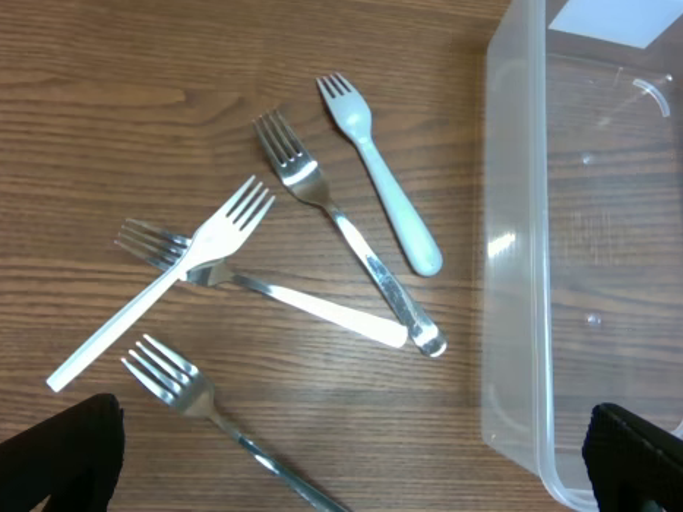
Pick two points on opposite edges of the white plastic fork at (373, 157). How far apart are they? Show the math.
Physical size ≈ 15.8 cm
Edges: (332, 75), (432, 275)
Size in pixels = √((432 - 332)² + (275 - 75)²) = 224 px
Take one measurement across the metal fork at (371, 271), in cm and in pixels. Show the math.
Physical size ≈ 19.8 cm
Edges: (259, 117), (433, 356)
Size in pixels = √((433 - 259)² + (356 - 117)²) = 296 px
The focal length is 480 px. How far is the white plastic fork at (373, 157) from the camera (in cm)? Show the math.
Distance from the camera = focal length × physical size / size in pixels = 480 × 15.8 / 224 = 33.9 cm
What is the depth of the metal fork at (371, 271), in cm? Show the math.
Distance from the camera = focal length × physical size / size in pixels = 480 × 19.8 / 296 = 32.1 cm
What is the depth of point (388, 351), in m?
0.303
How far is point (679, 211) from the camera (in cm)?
36.0
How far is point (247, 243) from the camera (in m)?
0.306
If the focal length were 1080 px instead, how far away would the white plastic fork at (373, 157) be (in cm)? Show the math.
Distance from the camera = focal length × physical size / size in pixels = 1080 × 15.8 / 224 = 76.2 cm
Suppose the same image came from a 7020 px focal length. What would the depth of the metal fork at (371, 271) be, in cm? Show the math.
Distance from the camera = focal length × physical size / size in pixels = 7020 × 19.8 / 296 = 469.6 cm
